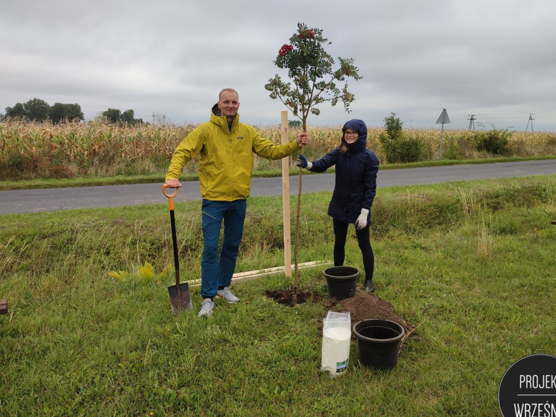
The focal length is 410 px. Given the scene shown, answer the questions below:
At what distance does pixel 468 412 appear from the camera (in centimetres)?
274

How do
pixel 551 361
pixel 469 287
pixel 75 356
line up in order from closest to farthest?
pixel 551 361 → pixel 75 356 → pixel 469 287

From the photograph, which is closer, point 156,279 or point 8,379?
point 8,379

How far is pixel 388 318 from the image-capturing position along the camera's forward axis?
12.6 ft

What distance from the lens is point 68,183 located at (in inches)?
458

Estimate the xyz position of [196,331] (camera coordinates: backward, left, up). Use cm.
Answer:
(-373, 74, -112)

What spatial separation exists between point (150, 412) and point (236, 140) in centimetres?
256

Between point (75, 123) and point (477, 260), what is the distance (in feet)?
55.6

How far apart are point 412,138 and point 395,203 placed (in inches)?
499

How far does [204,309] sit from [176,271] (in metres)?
0.48

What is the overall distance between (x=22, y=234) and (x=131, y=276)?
2.45 meters

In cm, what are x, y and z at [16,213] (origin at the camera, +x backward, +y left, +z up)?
(-758, 484, -10)

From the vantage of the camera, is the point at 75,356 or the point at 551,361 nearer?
the point at 551,361

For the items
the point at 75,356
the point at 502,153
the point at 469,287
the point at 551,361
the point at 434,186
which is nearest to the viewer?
the point at 551,361

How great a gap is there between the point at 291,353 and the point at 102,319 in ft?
6.42

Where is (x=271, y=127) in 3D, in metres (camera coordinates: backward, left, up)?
(-24.56, 0.37, 4.88)

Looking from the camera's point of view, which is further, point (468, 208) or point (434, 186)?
point (434, 186)

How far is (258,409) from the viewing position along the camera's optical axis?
280 centimetres

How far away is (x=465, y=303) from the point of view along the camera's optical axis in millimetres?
4388

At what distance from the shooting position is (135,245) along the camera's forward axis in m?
6.50

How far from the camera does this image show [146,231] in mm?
6725

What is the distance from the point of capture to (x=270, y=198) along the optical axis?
361 inches

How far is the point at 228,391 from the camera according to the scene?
3.00 m
